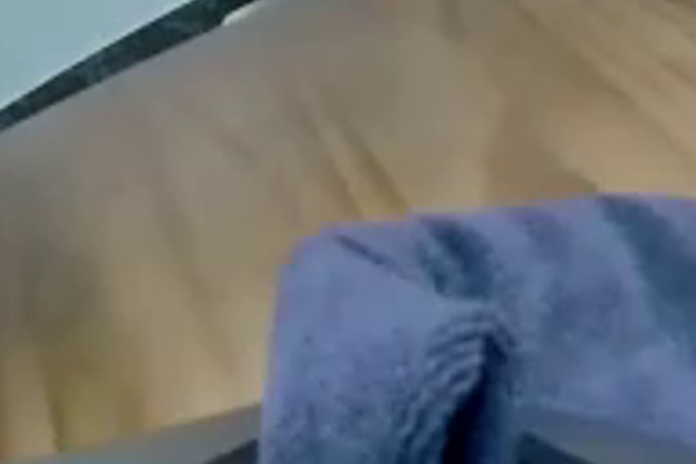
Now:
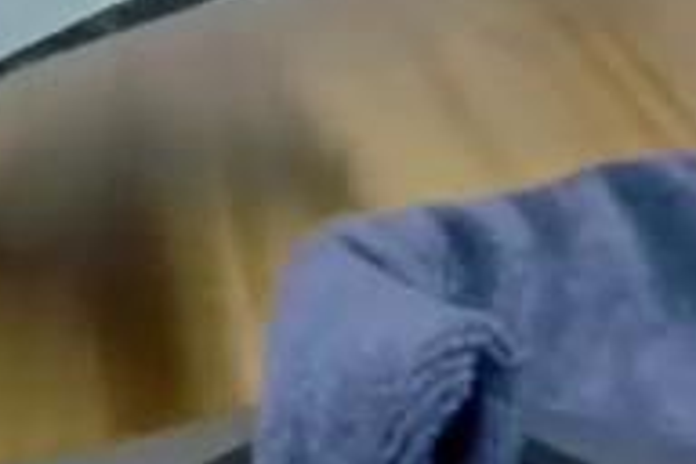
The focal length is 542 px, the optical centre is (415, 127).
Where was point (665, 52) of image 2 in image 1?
[399, 139]
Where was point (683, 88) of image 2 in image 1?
[411, 180]
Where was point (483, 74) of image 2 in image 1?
[211, 192]
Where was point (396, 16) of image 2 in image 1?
[144, 135]
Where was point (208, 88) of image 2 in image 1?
out of view
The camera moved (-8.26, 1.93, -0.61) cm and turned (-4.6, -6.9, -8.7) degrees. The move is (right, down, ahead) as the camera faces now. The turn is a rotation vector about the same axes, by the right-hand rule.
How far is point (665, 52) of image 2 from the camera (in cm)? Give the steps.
Same point in image 1: (399, 139)
Lens distortion: too large to triangulate
Depth by eye ≈ 20.9 cm
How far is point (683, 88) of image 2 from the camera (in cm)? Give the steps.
Same point in image 1: (411, 180)
Lens distortion: too large to triangulate
Depth by eye ≈ 19.5 cm
